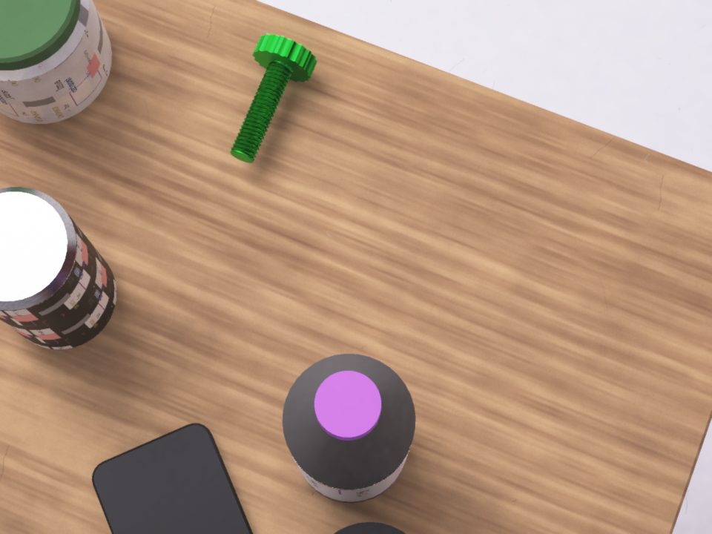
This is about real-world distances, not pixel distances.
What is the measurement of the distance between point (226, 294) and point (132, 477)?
121 mm

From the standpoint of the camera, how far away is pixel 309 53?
2.585ft

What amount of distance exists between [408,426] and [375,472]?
2.7 cm

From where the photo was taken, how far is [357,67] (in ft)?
2.686

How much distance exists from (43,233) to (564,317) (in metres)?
0.311

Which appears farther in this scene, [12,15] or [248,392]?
[248,392]

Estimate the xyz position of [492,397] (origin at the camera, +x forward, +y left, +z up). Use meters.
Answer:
(0.769, -0.081, -0.077)

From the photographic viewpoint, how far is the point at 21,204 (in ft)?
2.200

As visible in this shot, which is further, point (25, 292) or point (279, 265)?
point (279, 265)

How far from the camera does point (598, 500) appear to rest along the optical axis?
2.473 feet

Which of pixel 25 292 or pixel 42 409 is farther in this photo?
pixel 42 409

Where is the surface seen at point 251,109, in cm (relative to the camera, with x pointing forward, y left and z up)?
(78.5, 6.3, 9.5)

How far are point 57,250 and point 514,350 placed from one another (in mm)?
278

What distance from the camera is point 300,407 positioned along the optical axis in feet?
2.032

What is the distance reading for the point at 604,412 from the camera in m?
0.766

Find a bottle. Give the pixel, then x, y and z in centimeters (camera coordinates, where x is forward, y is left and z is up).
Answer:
(349, 426), at (57.9, 0.3, -7.1)

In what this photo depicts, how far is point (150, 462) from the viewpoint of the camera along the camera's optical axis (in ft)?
2.467

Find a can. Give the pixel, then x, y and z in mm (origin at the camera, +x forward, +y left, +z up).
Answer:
(50, 273), at (662, 156, -3)

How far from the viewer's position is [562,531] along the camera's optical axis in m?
0.750
